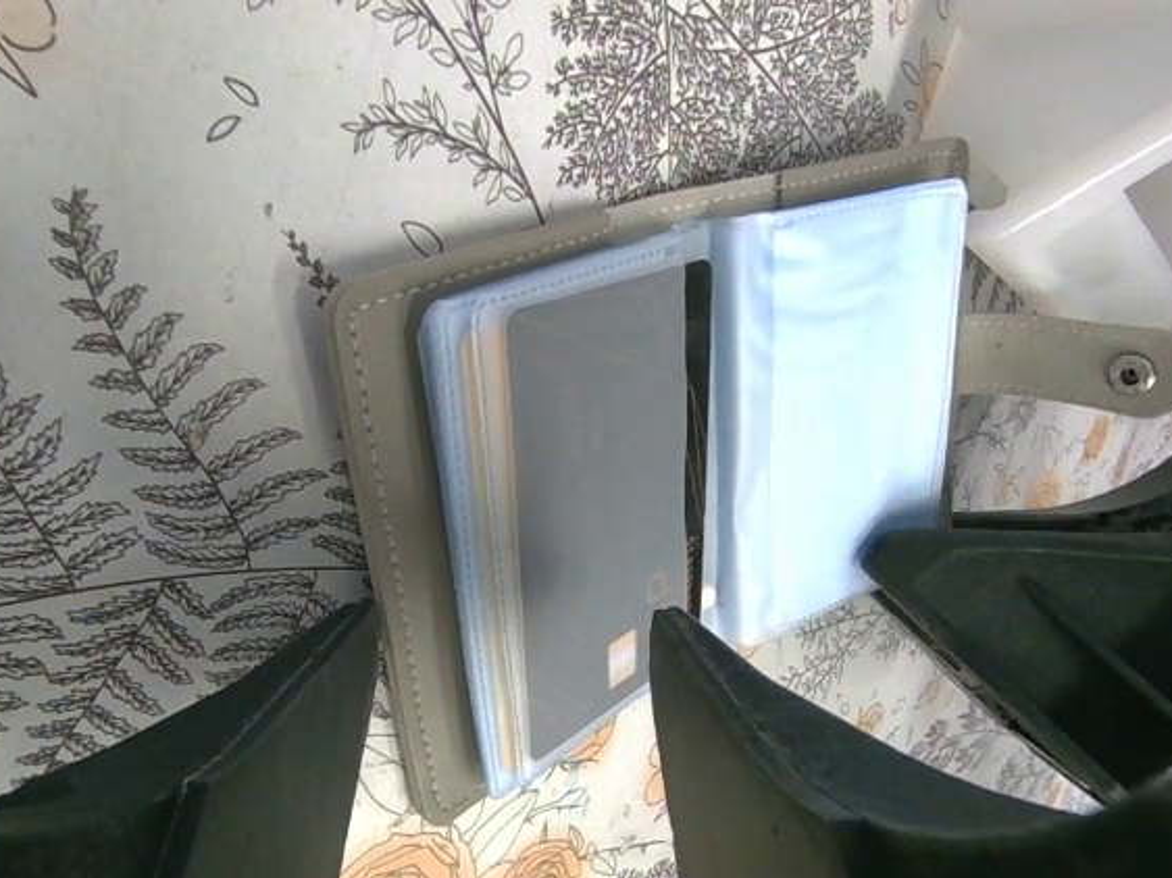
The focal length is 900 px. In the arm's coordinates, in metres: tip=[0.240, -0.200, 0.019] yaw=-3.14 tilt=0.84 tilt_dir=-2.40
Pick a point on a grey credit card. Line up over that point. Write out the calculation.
Grey credit card: pixel (596, 342)
Spot straight below the gripper: (488, 608)
Offset right in the image ≈ 0.023 m
Offset up in the image ≈ 0.043 m
Image right, in the arm's axes = (cos(yaw), sin(yaw)) = (cos(-3.14), sin(-3.14)) = (-1.000, -0.002)
Image up, in the arm's axes = (-sin(yaw), cos(yaw)) = (0.002, -1.000)
Move = offset right × image right + offset up × image up = 0.023 × (-1.000, -0.002) + 0.043 × (0.002, -1.000) = (-0.023, -0.043) m
Target = tip + move = (0.240, -0.200) + (-0.023, -0.043) = (0.217, -0.243) m
Length of the move = √((-0.023)² + (-0.043)²) = 0.049 m
Lined up before moving (within 0.02 m)? 0.049 ≥ 0.02, so no
